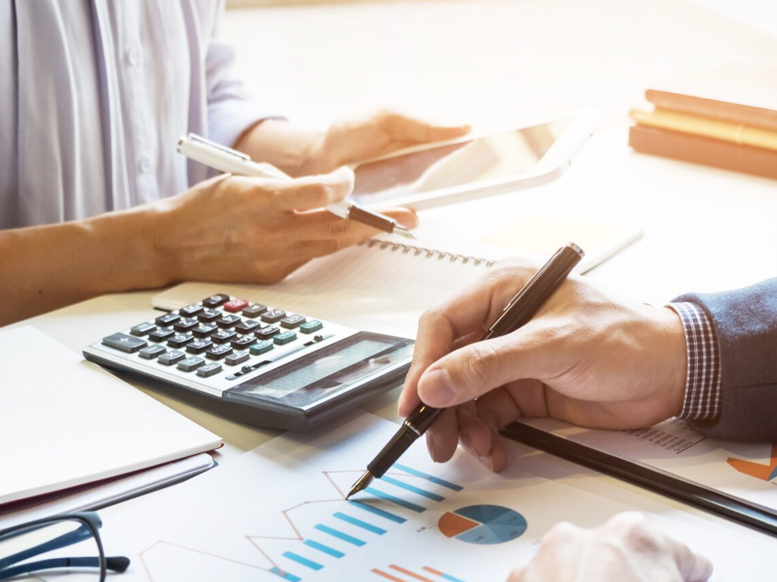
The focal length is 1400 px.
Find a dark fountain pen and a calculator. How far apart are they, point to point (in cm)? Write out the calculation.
Dark fountain pen: pixel (498, 329), depth: about 57.3 cm
Calculator: pixel (256, 361), depth: about 61.1 cm
Gap across the image: about 10.3 cm
Depth gap = 61.1 - 57.3 = 3.8 cm
Straight-line distance = sqrt(gap across the image^2 + depth gap^2) = sqrt(10.3^2 + 3.8^2) = 11.0 cm
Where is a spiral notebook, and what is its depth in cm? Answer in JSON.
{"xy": [406, 271], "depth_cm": 74.5}
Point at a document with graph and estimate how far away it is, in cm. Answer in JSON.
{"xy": [392, 559], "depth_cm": 49.7}
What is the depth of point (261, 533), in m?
0.513
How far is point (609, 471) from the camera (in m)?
0.542
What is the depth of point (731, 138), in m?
0.901
